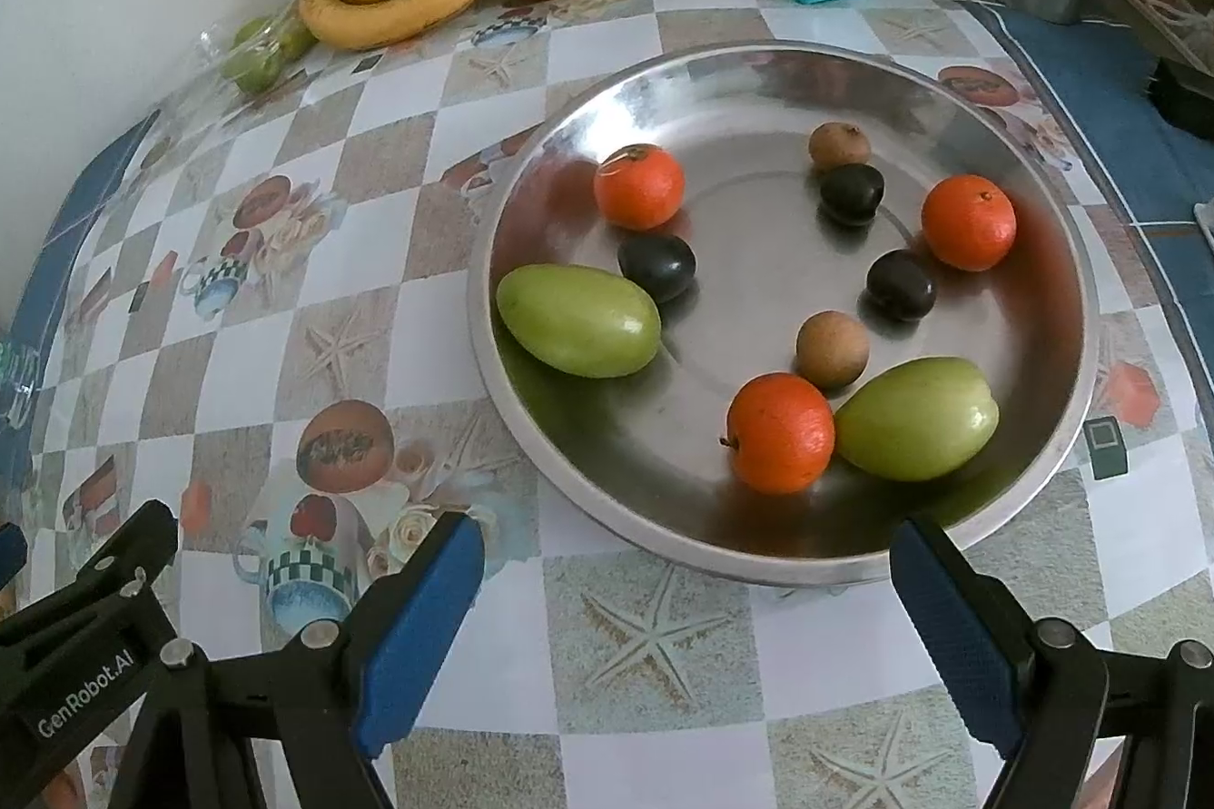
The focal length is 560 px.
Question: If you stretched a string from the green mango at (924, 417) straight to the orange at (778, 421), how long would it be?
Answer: 45 millimeters

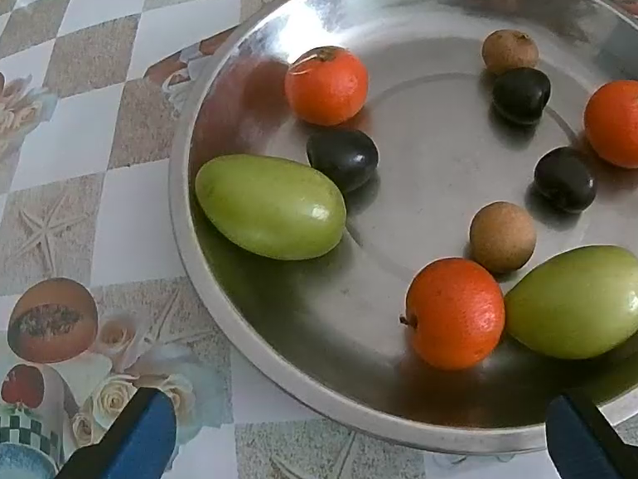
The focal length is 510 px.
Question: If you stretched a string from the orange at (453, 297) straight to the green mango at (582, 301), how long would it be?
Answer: 44 millimeters

